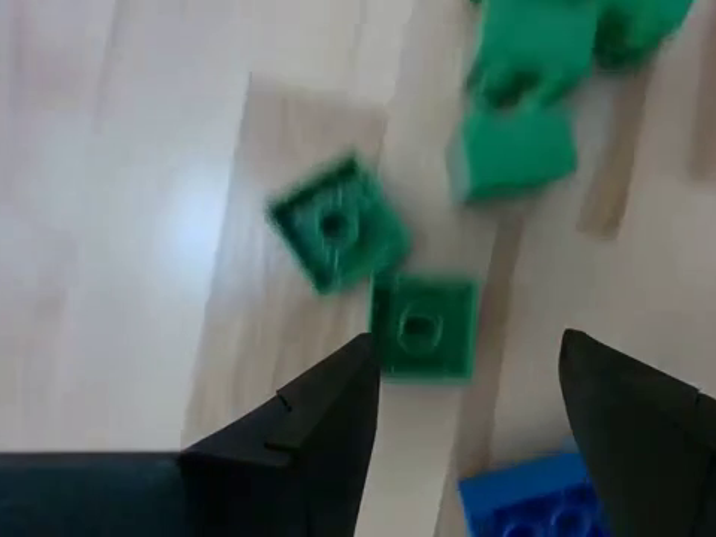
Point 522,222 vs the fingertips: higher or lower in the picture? In the picture, point 522,222 appears higher than the fingertips.
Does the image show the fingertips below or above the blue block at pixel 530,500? In the image, the fingertips are above the blue block at pixel 530,500.
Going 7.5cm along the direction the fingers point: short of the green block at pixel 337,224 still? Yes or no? No.
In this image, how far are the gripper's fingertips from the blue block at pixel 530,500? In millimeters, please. 74mm from the fingertips.
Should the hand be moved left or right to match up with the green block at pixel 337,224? The green block at pixel 337,224? left.
